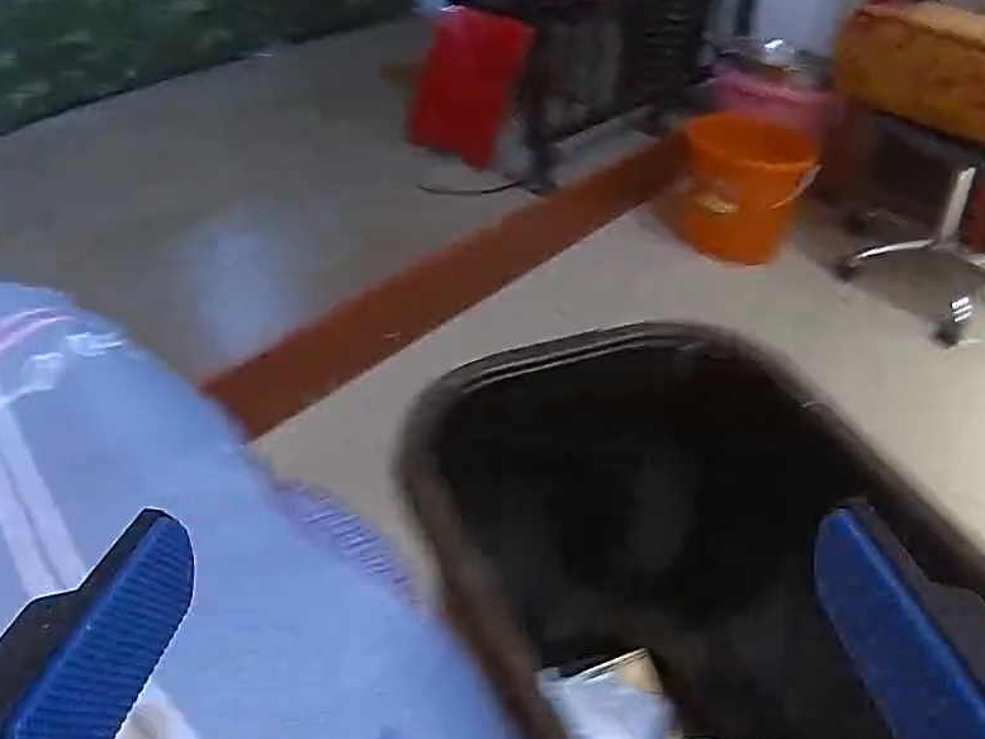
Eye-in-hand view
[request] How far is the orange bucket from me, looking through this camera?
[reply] The camera is 59.5 in from the orange bucket.
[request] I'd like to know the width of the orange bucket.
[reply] Roughly 9.7 in.
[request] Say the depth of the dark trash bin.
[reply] About 17.9 in.
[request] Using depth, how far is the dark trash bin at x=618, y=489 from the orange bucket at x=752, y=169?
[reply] About 47.1 in apart.
